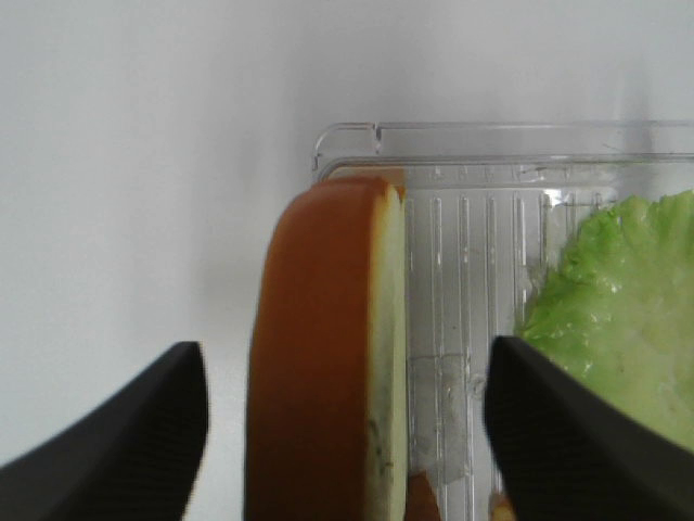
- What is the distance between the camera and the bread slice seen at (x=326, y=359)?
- I'd estimate 7.5 cm.
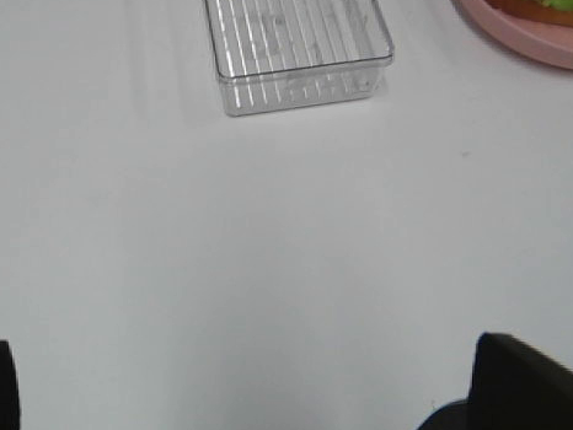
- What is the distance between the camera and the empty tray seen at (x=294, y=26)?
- I'd estimate 52.7 cm.
